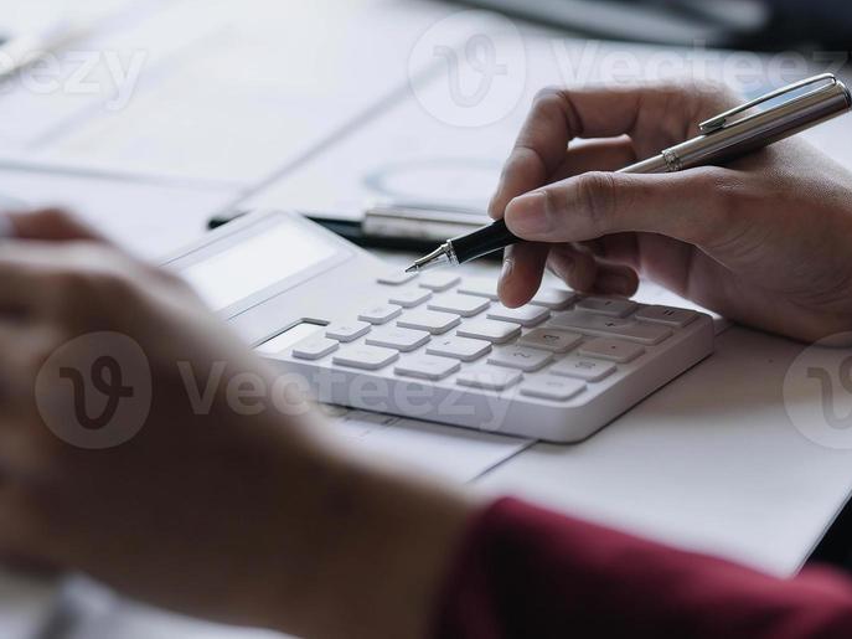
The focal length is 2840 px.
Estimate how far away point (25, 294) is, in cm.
68.8
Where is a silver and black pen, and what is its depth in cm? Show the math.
Position in the image: (696, 151)
Endpoints: (409, 268), (842, 88)
Size in pixels = √((842 − 409)² + (268 − 88)²) = 469 px
Real size ≈ 14.2 cm
Distance from the camera = focal length × real size / size in pixels = 2840 × 14.2 / 469 = 86.0 cm
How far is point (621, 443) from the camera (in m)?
0.782
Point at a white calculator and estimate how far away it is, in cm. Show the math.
Position in the image: (435, 334)
Endpoints: (169, 266), (698, 362)
Size in pixels = √((698 − 169)² + (362 − 266)²) = 538 px
Real size ≈ 15.6 cm
Distance from the camera = focal length × real size / size in pixels = 2840 × 15.6 / 538 = 82.3 cm
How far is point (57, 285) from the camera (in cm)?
68.5
